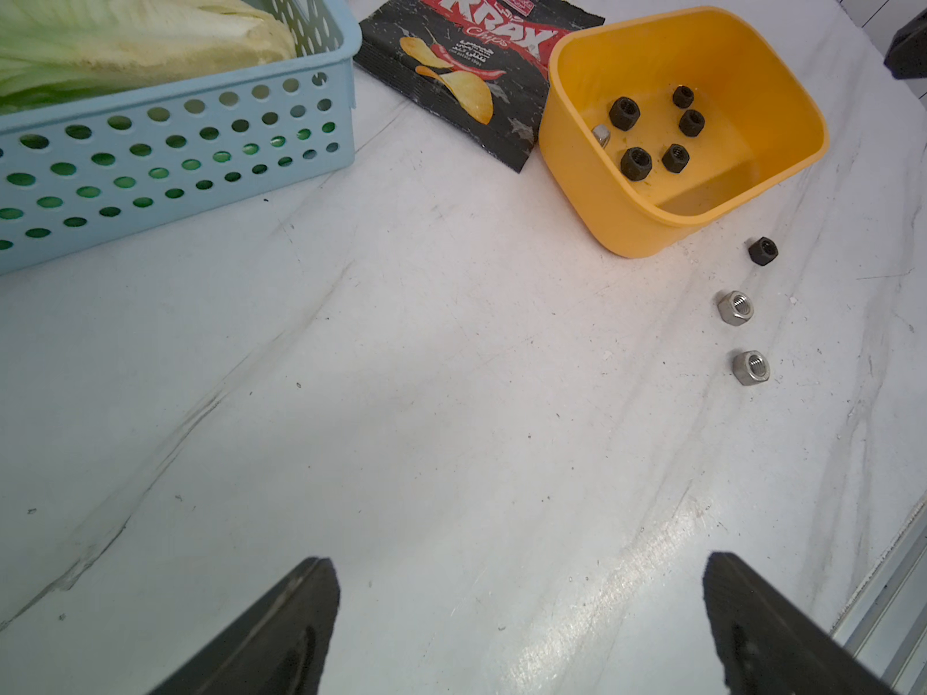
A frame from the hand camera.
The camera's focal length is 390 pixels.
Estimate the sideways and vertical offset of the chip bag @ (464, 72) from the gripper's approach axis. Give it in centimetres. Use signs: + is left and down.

+3.1, -13.1

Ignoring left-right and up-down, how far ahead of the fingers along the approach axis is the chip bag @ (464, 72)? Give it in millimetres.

304

